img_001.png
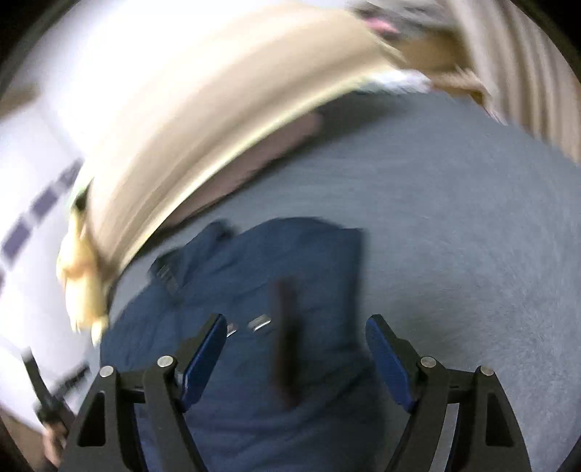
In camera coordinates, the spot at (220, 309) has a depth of 229 mm.
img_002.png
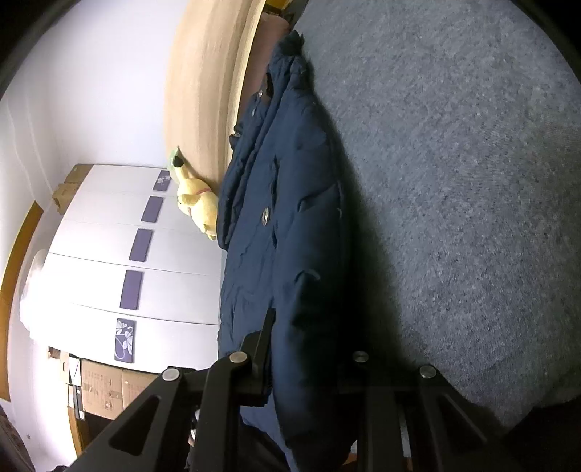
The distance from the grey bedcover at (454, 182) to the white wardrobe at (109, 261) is 1972 mm.
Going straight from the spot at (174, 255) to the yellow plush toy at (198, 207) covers 1010 mm.
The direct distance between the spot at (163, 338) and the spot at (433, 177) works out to 1651 mm.
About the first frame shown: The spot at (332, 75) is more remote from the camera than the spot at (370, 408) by 190 mm.
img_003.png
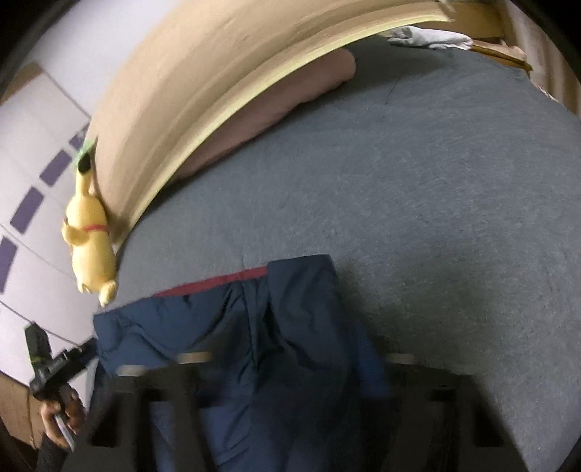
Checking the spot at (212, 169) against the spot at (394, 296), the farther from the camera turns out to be the spot at (212, 169).
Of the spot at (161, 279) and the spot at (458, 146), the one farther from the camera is the spot at (161, 279).
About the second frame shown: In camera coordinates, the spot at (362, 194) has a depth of 111 mm.
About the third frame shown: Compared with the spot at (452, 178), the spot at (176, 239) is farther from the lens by 203 mm.
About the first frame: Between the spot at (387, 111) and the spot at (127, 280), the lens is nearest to the spot at (387, 111).
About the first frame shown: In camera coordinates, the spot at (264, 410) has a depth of 144 mm.
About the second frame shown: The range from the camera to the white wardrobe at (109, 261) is 1334 mm.
